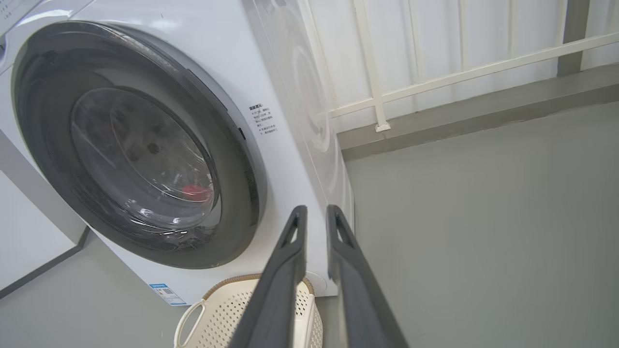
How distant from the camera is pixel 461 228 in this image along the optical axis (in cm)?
67.4

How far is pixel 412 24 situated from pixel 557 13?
0.616 meters

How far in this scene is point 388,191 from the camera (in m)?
0.945

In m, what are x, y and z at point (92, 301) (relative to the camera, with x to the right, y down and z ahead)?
(-0.950, 0.474, 1.004)

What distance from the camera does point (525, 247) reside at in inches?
22.12

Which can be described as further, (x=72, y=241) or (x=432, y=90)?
(x=72, y=241)

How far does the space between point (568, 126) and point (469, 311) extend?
3.083 feet

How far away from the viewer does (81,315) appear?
0.942 m

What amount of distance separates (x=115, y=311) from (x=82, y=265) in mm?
738

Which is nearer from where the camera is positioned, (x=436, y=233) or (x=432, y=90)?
(x=436, y=233)

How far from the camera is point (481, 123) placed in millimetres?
1061

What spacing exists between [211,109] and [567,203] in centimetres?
90.4

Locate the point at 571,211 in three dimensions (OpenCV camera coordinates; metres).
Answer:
(0.692, 0.048, 0.589)

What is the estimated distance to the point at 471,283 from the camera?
542 mm

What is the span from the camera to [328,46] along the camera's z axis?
1.180 m

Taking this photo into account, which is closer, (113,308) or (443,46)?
(113,308)

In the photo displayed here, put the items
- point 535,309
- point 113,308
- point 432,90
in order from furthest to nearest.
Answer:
1. point 432,90
2. point 113,308
3. point 535,309

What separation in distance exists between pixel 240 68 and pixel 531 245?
74.7cm

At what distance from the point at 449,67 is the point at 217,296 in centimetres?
137.7

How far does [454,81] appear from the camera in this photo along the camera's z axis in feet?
3.762

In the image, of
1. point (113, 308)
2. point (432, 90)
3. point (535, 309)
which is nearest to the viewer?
point (535, 309)

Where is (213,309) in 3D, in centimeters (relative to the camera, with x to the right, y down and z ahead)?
(-24.2, 29.4, 59.6)

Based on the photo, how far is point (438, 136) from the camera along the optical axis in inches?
44.51
